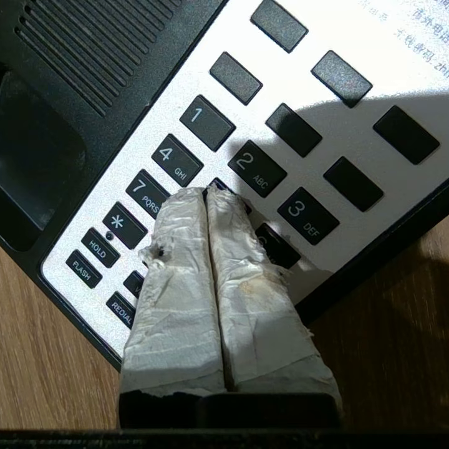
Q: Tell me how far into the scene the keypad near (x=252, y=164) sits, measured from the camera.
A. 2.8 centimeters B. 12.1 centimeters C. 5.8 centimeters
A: B.
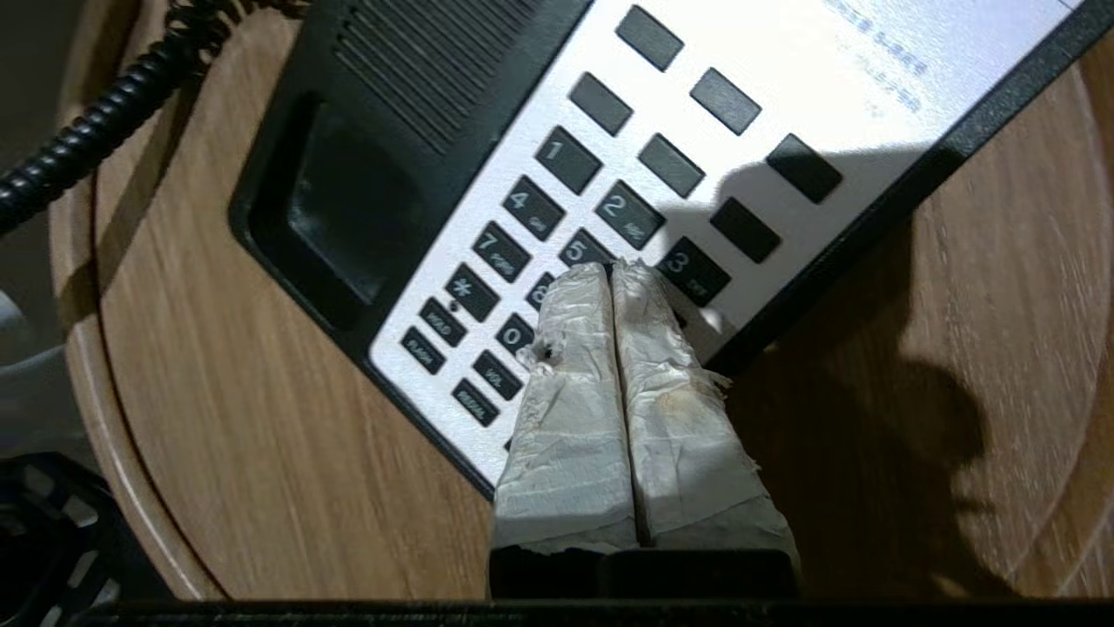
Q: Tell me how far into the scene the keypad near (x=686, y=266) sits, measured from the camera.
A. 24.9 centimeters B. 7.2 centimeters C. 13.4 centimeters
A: C.
